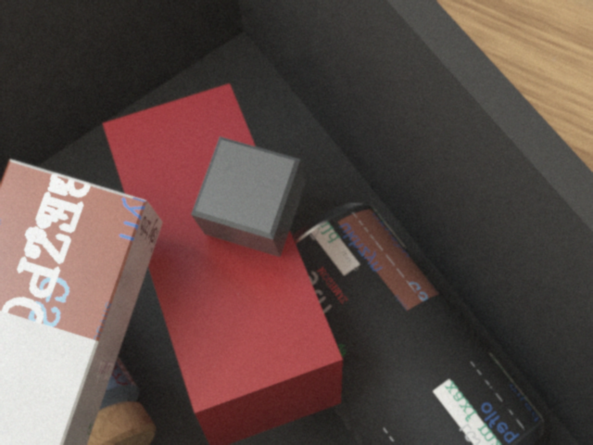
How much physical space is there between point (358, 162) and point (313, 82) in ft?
0.149

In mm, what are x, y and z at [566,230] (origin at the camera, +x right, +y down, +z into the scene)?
(81, 2, 272)

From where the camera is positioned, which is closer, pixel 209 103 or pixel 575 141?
pixel 209 103

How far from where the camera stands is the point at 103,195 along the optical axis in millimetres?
276

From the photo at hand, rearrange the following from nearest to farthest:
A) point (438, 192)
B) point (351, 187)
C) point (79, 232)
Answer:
point (79, 232), point (438, 192), point (351, 187)

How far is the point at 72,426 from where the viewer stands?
0.880ft

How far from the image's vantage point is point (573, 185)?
261 mm

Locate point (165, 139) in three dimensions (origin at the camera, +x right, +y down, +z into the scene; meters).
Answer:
(-0.049, -0.031, 0.341)

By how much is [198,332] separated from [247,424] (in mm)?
42

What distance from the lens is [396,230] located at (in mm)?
435

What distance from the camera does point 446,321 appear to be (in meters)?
0.361

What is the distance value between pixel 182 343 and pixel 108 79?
0.585ft

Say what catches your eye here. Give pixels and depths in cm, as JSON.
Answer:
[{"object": "block", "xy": [221, 287], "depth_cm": 31.1}]

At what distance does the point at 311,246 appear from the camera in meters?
0.366

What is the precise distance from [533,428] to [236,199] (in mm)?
150

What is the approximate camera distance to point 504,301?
367 millimetres

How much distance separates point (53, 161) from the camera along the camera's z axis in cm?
45.6

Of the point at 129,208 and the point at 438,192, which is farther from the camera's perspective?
the point at 438,192
